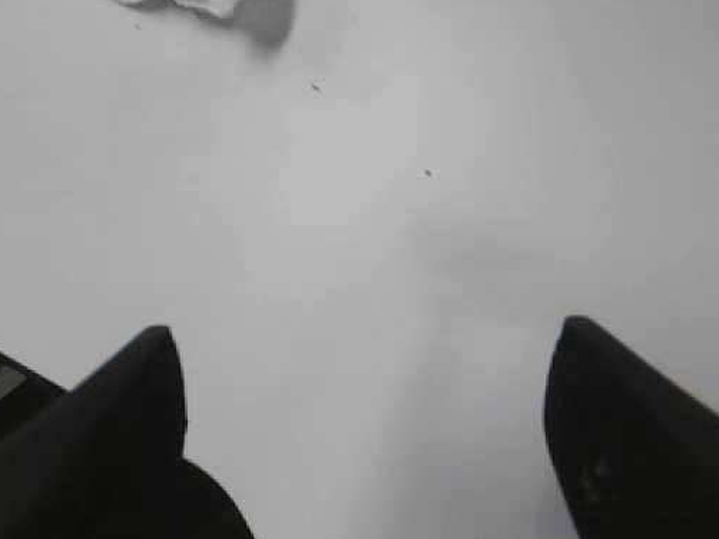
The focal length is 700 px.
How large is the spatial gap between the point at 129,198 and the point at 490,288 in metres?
0.140

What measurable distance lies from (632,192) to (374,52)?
0.337ft

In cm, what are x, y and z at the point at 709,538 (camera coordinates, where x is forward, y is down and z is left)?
(7.2, 2.7, -3.5)

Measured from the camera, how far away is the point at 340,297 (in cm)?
25.4

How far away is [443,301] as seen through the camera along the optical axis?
247 millimetres

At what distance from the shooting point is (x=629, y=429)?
0.299ft

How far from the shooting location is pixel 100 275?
0.272 metres

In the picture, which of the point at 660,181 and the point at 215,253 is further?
the point at 215,253

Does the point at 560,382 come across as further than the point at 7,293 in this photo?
No

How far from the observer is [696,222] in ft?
0.759

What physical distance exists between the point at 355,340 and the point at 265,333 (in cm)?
3.4

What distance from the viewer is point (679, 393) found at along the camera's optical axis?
0.096m

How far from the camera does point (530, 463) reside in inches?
9.54

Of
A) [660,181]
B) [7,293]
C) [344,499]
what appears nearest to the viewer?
[660,181]

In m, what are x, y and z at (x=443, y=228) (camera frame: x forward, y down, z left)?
(0.247, -0.014, -0.030)

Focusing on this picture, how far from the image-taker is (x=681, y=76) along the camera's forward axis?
232 mm

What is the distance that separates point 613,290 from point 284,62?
0.468 feet

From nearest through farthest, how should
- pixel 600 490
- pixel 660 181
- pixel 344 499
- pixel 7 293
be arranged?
pixel 600 490 < pixel 660 181 < pixel 344 499 < pixel 7 293

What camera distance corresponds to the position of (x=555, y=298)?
9.46 inches

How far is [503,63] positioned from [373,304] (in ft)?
0.317

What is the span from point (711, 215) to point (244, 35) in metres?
0.177

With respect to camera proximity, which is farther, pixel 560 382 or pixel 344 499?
pixel 344 499

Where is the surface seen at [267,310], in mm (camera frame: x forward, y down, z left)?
(259, 15, 34)
